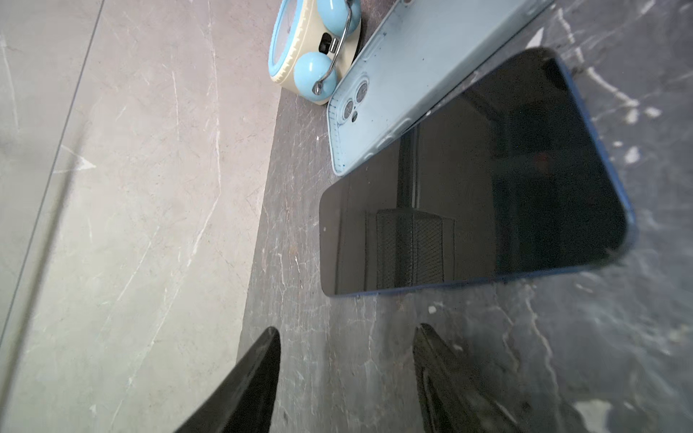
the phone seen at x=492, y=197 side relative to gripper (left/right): Right
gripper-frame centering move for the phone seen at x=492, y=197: Right 6 centimeters / up 5 centimeters
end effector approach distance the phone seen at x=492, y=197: 2 centimeters
